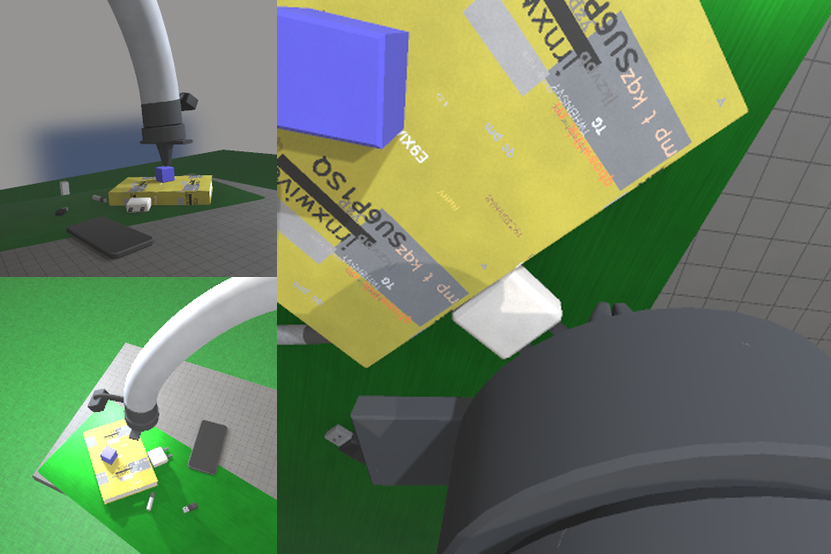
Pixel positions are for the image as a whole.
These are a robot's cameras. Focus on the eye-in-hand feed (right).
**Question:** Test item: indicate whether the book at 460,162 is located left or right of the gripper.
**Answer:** Left.

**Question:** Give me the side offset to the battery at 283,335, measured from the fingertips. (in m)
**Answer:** 0.155 m to the left.

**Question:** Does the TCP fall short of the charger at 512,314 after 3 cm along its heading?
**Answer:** Yes.

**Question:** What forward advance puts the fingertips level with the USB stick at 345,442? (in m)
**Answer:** 0.067 m.

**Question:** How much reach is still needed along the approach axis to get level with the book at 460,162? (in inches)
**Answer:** 2.0 in.

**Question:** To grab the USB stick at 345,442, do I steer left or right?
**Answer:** Left.

